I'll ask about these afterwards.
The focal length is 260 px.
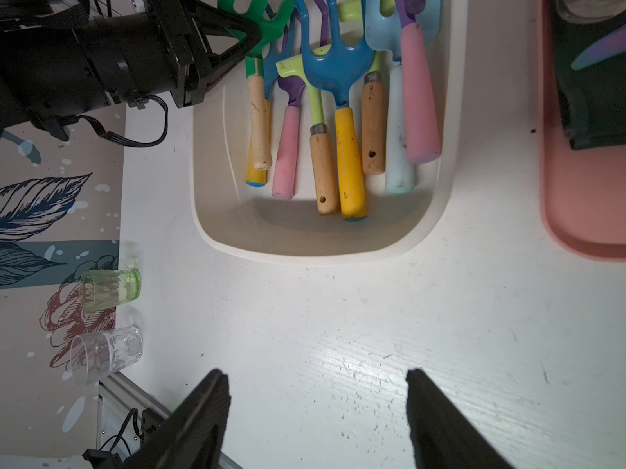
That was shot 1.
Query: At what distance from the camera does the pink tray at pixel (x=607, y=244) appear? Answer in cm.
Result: ~18.1 cm
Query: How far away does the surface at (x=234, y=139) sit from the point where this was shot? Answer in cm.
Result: ~34.9 cm
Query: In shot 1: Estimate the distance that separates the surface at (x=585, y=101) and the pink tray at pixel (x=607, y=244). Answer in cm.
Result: ~9.1 cm
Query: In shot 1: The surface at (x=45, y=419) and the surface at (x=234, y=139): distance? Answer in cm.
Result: ~69.2 cm
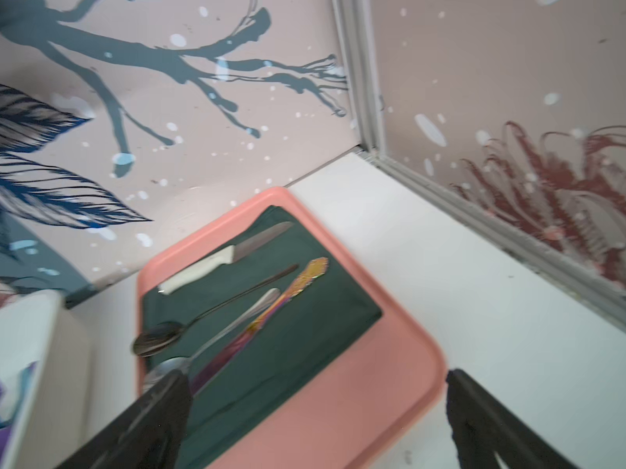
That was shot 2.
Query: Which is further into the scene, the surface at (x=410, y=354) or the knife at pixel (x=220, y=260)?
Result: the knife at pixel (x=220, y=260)
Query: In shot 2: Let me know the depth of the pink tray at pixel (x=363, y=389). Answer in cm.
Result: ~23.2 cm
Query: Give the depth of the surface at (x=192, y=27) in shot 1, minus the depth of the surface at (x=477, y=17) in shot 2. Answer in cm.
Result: -7.4 cm
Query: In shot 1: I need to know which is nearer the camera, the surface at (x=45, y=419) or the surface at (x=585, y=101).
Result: the surface at (x=585, y=101)
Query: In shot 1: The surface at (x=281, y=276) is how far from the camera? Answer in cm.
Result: ~33.8 cm
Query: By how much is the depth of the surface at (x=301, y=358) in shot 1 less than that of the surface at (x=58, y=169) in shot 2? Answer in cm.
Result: 6.9 cm
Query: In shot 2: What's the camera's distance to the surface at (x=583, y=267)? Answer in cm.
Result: ~30.3 cm
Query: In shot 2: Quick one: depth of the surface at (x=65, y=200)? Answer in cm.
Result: ~40.8 cm
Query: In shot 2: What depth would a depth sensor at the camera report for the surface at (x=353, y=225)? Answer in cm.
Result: ~37.1 cm
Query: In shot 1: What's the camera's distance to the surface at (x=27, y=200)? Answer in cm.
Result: ~50.8 cm
